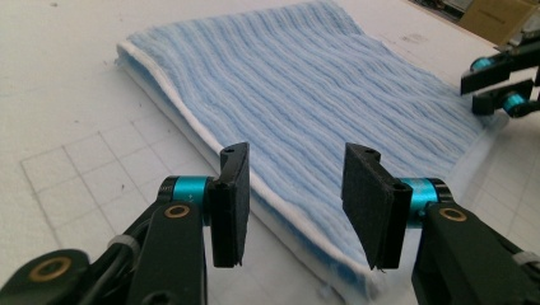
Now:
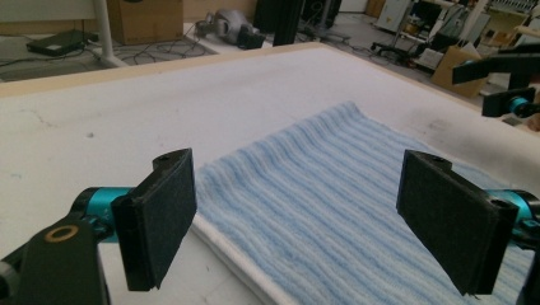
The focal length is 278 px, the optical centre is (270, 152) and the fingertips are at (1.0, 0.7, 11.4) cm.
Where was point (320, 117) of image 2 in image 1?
[285, 9]
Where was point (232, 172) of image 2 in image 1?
[192, 49]
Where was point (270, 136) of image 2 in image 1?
[227, 17]
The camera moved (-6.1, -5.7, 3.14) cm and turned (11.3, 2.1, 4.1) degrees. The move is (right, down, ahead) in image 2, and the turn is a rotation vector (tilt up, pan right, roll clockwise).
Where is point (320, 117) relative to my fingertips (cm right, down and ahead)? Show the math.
In image 1: (285, 9)
Lens distortion: small
With the camera's turn undone = (285, 9) rotated by (-11.3, -2.1, -4.1) degrees = (266, 72)
Disparity in x = 266 - 320 = -54 px
Pixels from centre = 266 - 270 = -4 px
Depth = (focal length * move right - pixels from centre * move ahead) / disparity = (278 * (-6.1) - (-4) * 3.14) / (-54) = (-1695.8 - (-12.56)) / (-54) = -1683.24 / (-54) = 31.2 cm
Right of the camera = (x - centre x) * depth / focal length = (320 - 270) * 31.2 / 278 = 5.6 cm
Down from the camera = (y - centre y) * depth / focal length = (117 - 152) * 31.2 / 278 = -3.9 cm
From the fingertips = (right, down, depth) - fingertips = (5.6, -3.9, 31.2) - (1.0, 0.7, 11.4) = (4.6, -4.6, 19.8) cm
Between the fingers? no
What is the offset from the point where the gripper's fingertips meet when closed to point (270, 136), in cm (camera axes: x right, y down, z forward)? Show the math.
In image 1: (227, 17)
Lens distortion: small
With the camera's turn undone = (227, 17) rotated by (-11.3, -2.1, -4.1) degrees = (213, 82)
Disparity in x = 213 - 270 = -57 px
Pixels from centre = 213 - 270 = -57 px
Depth = (focal length * move right - pixels from centre * move ahead) / disparity = (278 * (-6.1) - (-57) * 3.14) / (-57) = (-1695.8 - (-178.98)) / (-57) = -1516.82 / (-57) = 26.6 cm
Right of the camera = (x - centre x) * depth / focal length = (270 - 270) * 26.6 / 278 = 0.0 cm
Down from the camera = (y - centre y) * depth / focal length = (136 - 152) * 26.6 / 278 = -1.5 cm
From the fingertips = (right, down, depth) - fingertips = (0.0, -1.5, 26.6) - (1.0, 0.7, 11.4) = (-1.0, -2.2, 15.2) cm
Between the fingers? no
